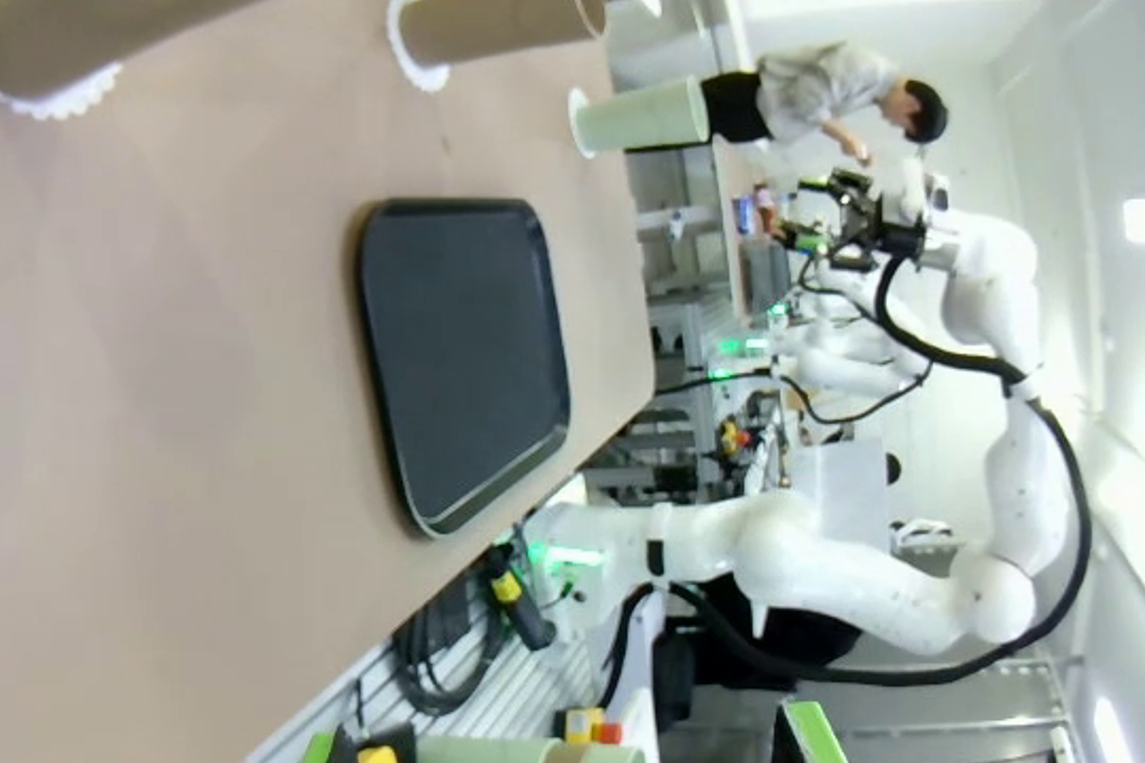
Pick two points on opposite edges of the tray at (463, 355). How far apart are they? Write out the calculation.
Physical size ≈ 26.3 cm
Edges: (439, 200), (491, 501)
Size in pixels = √((491 − 439)² + (501 − 200)²) = 305 px
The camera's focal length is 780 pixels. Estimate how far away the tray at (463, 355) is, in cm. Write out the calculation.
Depth = focal length × physical size / size in pixels = 780 × 26.3 / 305 = 67.3 cm
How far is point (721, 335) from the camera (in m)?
2.738
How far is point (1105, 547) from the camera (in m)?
3.330
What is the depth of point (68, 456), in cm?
31.8
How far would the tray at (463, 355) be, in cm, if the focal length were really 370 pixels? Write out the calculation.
Depth = focal length × physical size / size in pixels = 370 × 26.3 / 305 = 31.9 cm
